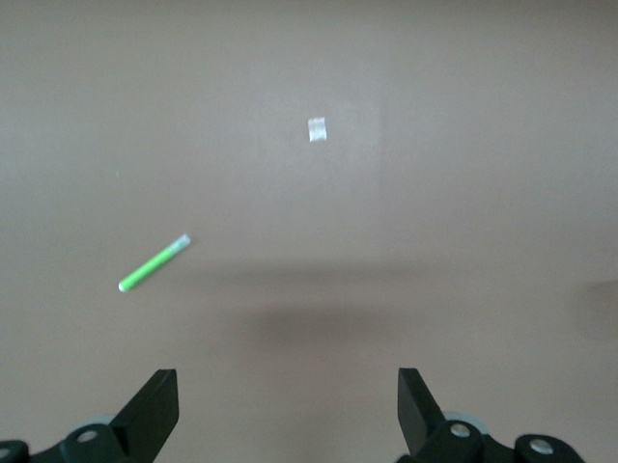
<question>How far is point (x=476, y=357) from me, looking through this camera?
1. 31.7 centimeters
2. 57.5 centimeters
3. 104.3 centimeters
4. 189.3 centimeters</question>
<answer>2.</answer>
<question>Of point (x=113, y=424) and point (x=294, y=339), which one is farther from the camera?
1. point (x=294, y=339)
2. point (x=113, y=424)</question>
<answer>1.</answer>
<question>So is point (x=253, y=154) further from the camera than 90 centimeters, would you say?
1. No
2. Yes</question>
<answer>1.</answer>
<question>Could you estimate how far point (x=351, y=303) is from the camera?
1. 57.0 centimeters
2. 37.3 centimeters</question>
<answer>1.</answer>
<question>From the camera, how far is point (x=351, y=207)?
1. 55.2 centimeters
2. 25.5 centimeters</question>
<answer>1.</answer>
<question>what is distance of point (x=19, y=299) to the camera
1. 58.2 centimeters
2. 101.6 centimeters</question>
<answer>1.</answer>
<question>Please give distance of point (x=294, y=339) from point (x=351, y=303).
1. 15.2 centimeters
2. 10.6 centimeters</question>
<answer>2.</answer>
<question>Point (x=351, y=207) and point (x=253, y=154): distance?
1. 115.2 centimeters
2. 60.1 centimeters
3. 16.4 centimeters
4. 31.4 centimeters</question>
<answer>3.</answer>
